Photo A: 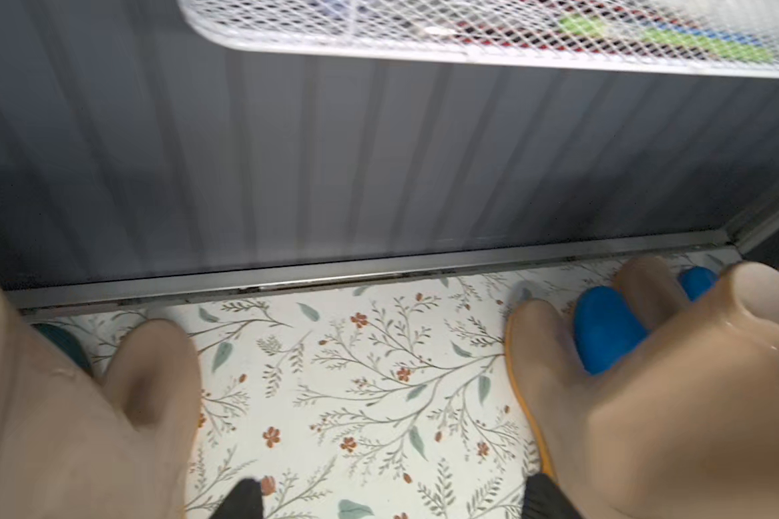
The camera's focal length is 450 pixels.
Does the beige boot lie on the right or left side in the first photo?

Right.

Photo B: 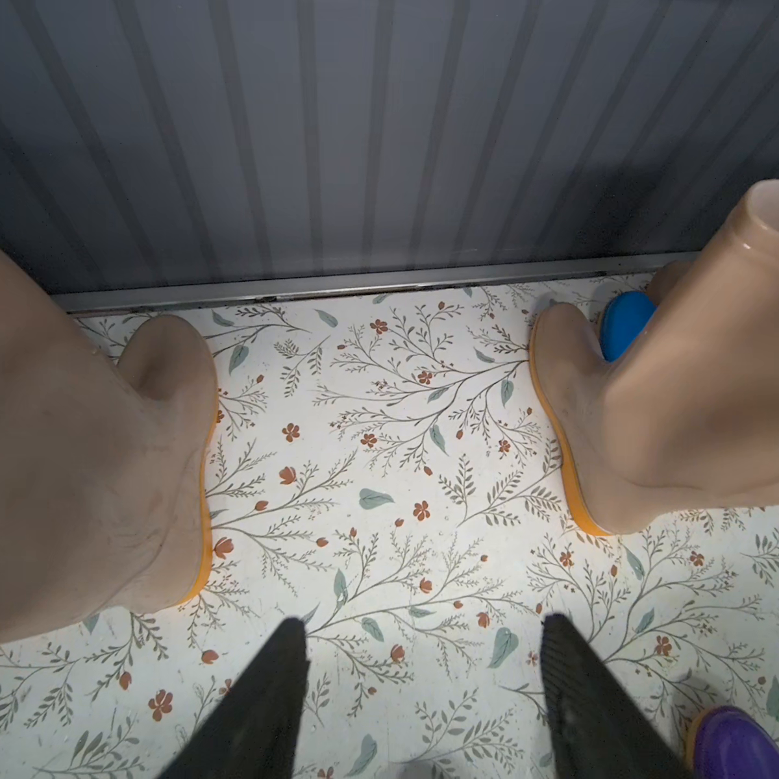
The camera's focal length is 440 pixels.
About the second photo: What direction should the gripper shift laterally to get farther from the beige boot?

Left.

